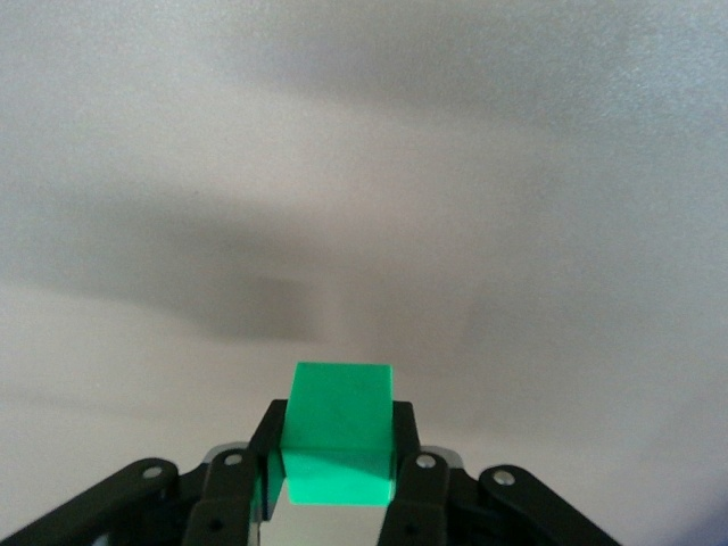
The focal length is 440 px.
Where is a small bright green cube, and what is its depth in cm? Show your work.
Pixel: (337, 443)
Edges: (336, 504), (339, 364)
Apparent size = sqrt((339 - 336)^2 + (504 - 364)^2) = 140 px
Real size ≈ 4.5 cm
Depth = focal length * real size / apparent size = 440 * 4.5 / 140 = 14.1 cm
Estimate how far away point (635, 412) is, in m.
0.249
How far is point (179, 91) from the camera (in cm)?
15.4
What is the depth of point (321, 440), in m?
0.132
